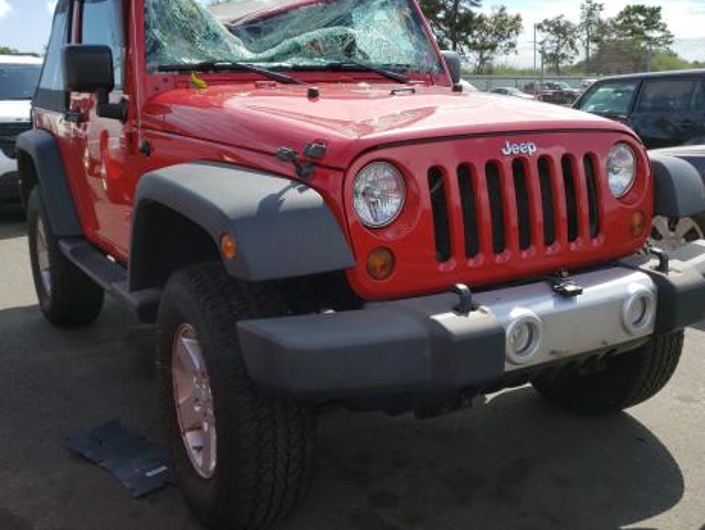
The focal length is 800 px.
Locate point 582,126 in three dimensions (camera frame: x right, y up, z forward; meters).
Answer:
(0.80, 0.48, 2.76)

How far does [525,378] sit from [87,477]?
179 centimetres

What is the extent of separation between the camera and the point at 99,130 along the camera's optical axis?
12.9ft

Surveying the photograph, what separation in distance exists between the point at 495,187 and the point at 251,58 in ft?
5.28

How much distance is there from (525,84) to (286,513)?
33591 millimetres

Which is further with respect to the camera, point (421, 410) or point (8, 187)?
point (8, 187)

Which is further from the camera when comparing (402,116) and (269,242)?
(402,116)

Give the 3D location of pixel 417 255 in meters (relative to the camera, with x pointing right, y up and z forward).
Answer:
(0.20, 0.03, 2.42)

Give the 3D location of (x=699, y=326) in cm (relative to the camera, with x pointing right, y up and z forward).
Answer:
(218, -38, 499)

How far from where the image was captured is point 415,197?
242cm

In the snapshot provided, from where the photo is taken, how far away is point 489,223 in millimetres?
2518

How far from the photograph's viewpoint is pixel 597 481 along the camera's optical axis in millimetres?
3109

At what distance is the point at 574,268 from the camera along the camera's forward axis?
2764mm

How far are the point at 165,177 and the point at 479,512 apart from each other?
163 cm

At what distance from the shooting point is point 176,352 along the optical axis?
2.88 meters

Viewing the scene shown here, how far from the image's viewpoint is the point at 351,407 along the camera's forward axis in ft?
8.35

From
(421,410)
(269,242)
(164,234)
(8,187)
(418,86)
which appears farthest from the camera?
(8,187)

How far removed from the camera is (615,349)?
8.54 feet

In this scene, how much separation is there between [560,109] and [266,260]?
4.94ft

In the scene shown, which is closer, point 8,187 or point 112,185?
point 112,185

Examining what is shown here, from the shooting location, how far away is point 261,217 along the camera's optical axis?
2.25 meters

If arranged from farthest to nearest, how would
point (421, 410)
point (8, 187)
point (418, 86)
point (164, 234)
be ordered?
point (8, 187), point (418, 86), point (164, 234), point (421, 410)

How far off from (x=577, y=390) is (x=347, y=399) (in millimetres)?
1609
